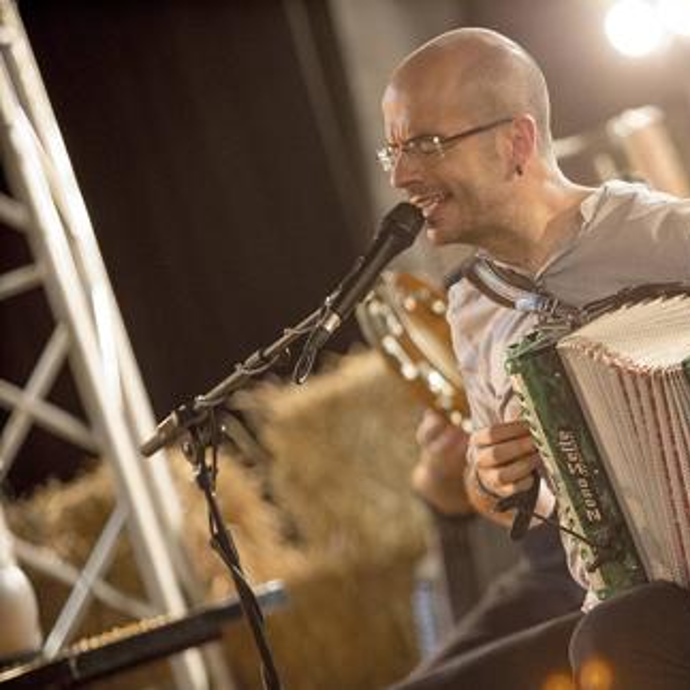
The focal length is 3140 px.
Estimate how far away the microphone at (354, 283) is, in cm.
443.4
